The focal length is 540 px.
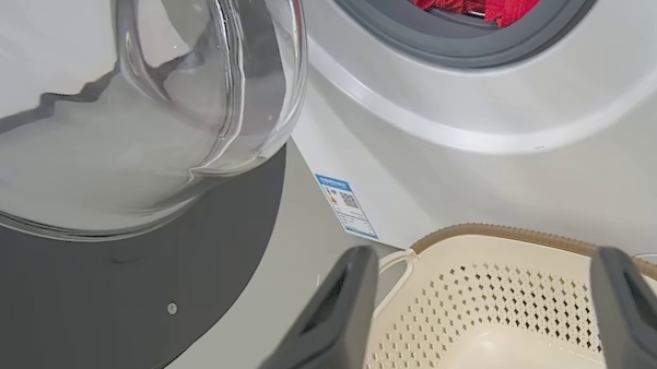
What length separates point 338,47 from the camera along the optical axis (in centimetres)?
57.7

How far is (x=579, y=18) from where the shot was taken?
1.194 ft

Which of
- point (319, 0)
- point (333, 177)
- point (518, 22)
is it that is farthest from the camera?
point (333, 177)

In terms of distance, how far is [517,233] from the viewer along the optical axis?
512mm

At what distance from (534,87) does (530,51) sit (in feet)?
0.109

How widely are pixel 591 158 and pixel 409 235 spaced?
1.073 ft

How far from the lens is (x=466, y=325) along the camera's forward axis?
601 mm

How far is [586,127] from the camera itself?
0.401m

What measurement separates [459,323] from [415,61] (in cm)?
29.9

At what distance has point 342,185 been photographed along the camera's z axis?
0.737 m

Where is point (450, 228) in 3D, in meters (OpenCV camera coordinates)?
(0.129, 0.047, 0.558)

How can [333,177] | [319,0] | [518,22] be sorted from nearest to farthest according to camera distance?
[518,22]
[319,0]
[333,177]

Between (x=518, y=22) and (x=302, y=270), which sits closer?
(x=518, y=22)

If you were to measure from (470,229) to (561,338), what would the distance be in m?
0.154

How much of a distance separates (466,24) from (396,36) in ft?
0.223

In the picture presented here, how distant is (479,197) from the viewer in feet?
1.815

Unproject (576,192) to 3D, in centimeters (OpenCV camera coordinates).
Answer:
(22.2, 0.8, 44.9)

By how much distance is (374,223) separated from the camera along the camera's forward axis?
0.750 metres

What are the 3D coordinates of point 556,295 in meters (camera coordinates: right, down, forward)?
(0.232, 0.115, 0.515)

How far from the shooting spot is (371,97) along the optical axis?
580 millimetres

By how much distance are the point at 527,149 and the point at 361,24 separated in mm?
207

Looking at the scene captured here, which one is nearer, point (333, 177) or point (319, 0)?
point (319, 0)
